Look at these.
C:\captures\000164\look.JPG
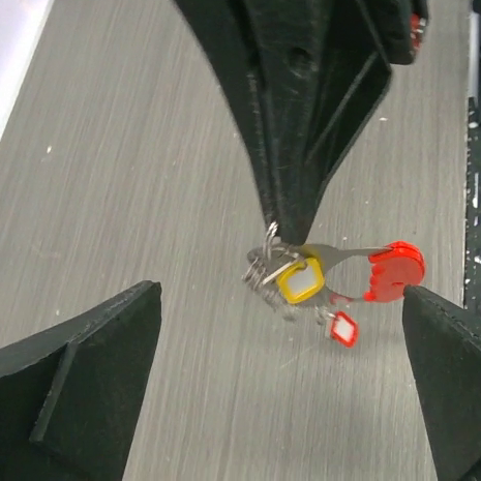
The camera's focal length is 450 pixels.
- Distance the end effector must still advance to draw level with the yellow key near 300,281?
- Roughly 37 mm
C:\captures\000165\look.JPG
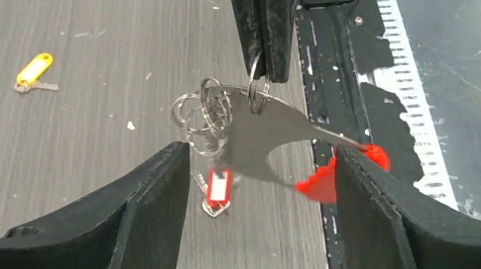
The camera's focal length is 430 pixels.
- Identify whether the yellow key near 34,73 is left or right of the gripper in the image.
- Left
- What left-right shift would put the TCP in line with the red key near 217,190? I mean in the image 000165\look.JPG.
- 46 mm left
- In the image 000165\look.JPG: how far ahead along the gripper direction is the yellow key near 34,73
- Roughly 265 mm
